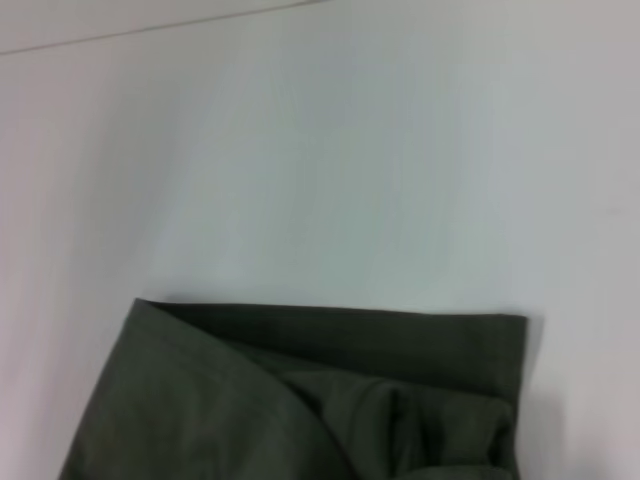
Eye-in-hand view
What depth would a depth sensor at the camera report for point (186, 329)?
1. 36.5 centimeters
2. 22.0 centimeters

1.

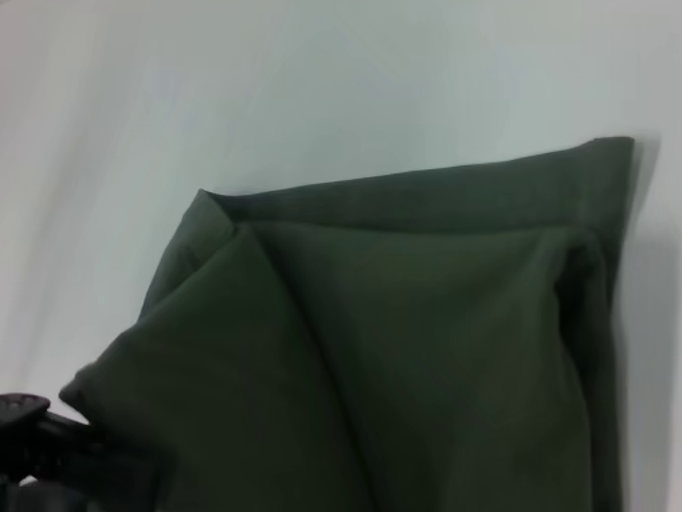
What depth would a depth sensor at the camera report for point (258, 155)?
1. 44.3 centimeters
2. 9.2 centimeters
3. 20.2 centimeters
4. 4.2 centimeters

1.

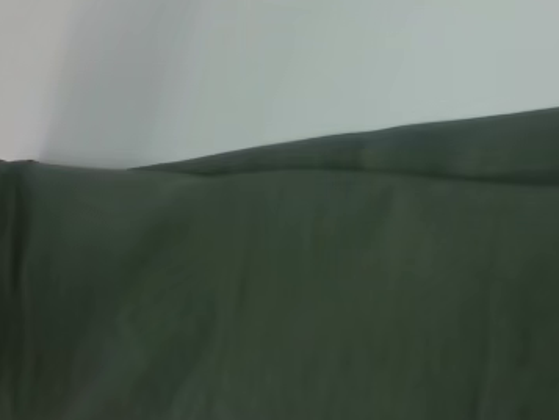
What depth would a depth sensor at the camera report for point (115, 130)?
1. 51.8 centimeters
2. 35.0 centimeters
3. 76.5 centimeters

1.

